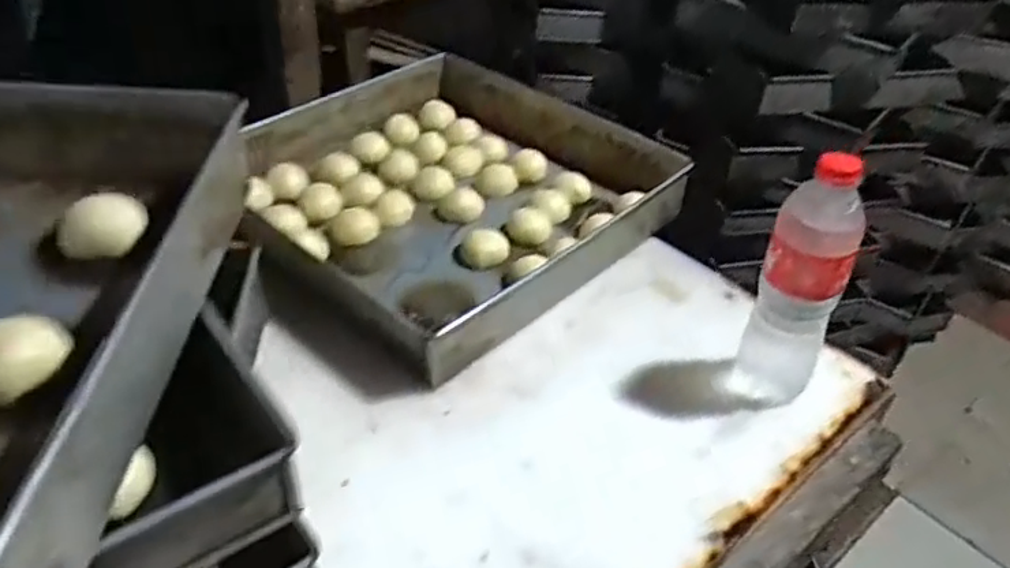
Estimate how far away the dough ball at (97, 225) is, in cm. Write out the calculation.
Opposite edges: (57, 225), (148, 225)
Real size ≈ 5.7 cm
Size in pixels = 148 − 57 = 91 px
Focal length ≈ 770 px
Depth = focal length × real size / size in pixels = 770 × 5.7 / 91 = 48.2 cm
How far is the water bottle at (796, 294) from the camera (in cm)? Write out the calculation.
Opposite edges: (843, 151), (766, 403)
Real size ≈ 21.6 cm
Size in pixels = √((843 − 766)² + (403 − 151)²) = 264 px
Depth = focal length × real size / size in pixels = 770 × 21.6 / 264 = 63.0 cm
